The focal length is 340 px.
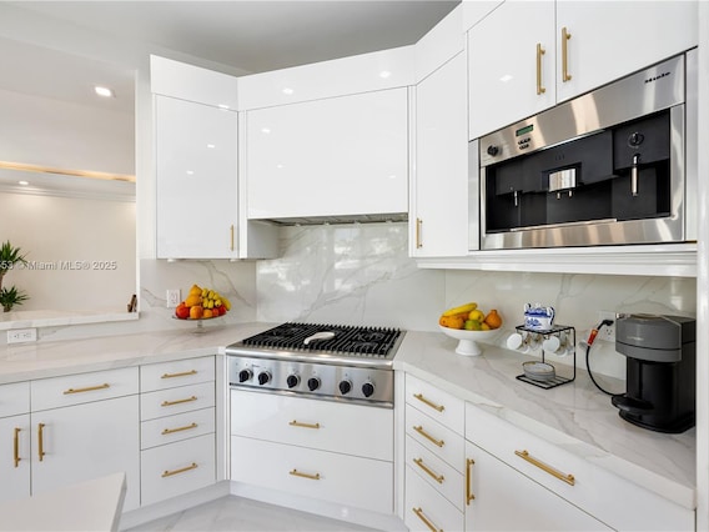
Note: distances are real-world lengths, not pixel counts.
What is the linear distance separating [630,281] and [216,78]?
7.69 feet

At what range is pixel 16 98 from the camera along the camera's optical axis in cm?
267

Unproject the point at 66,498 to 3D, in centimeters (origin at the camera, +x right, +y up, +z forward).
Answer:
(-56, -45, 65)

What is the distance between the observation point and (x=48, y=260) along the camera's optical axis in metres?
3.41

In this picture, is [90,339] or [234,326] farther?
[234,326]

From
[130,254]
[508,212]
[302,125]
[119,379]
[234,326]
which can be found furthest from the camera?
[130,254]

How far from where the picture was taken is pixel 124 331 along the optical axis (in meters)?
2.15

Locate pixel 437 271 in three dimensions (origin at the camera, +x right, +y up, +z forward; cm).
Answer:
(53, -4, 216)

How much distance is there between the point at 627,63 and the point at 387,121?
1098mm

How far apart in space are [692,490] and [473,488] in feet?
2.22

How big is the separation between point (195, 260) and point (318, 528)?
5.86 ft

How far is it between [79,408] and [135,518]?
2.23ft

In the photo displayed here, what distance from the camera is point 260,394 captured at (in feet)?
5.81

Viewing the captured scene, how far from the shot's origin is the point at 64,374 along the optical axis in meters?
1.50

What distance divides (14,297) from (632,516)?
4.47m

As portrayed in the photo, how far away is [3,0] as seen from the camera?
184 centimetres

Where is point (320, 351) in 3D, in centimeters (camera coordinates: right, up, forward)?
(-17, -43, 171)

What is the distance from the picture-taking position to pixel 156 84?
194 centimetres

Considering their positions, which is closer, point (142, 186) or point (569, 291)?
point (569, 291)

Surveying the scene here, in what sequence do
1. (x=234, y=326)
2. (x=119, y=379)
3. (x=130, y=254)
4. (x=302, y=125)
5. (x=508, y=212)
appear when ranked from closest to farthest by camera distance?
(x=508, y=212)
(x=119, y=379)
(x=302, y=125)
(x=234, y=326)
(x=130, y=254)

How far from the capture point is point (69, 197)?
3530 millimetres

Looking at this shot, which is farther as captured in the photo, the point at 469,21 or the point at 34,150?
the point at 34,150

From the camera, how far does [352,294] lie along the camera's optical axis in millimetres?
2350
